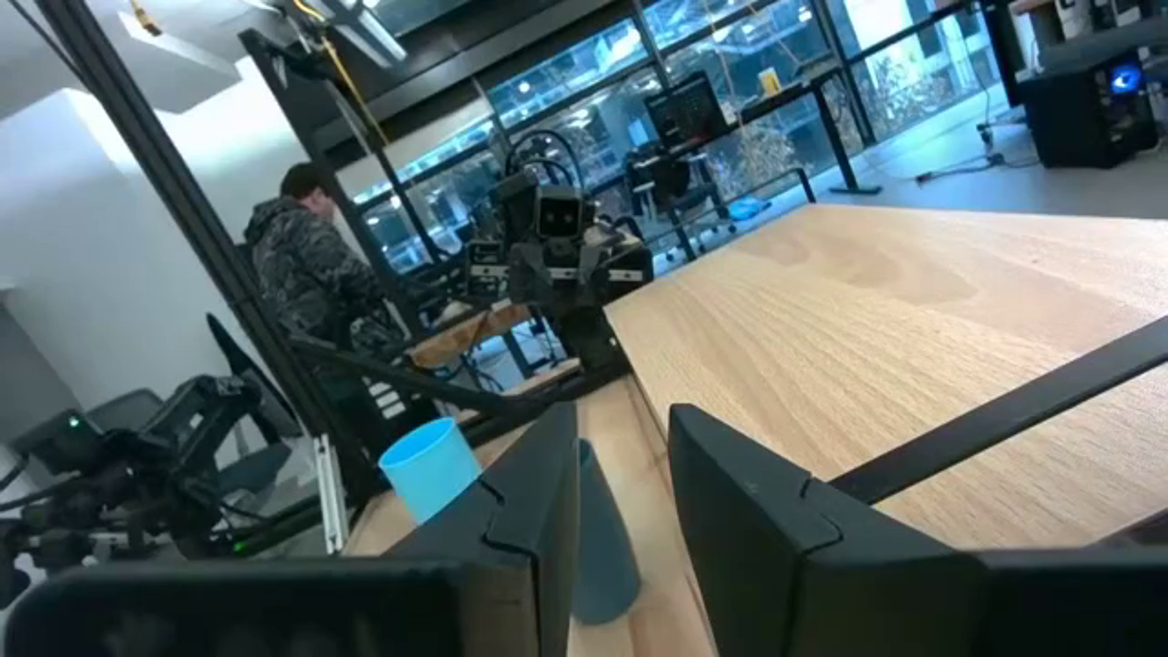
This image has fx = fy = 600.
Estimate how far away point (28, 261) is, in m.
3.610
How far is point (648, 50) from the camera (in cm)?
443.7
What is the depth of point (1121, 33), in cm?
310.5
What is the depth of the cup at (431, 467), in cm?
56.4
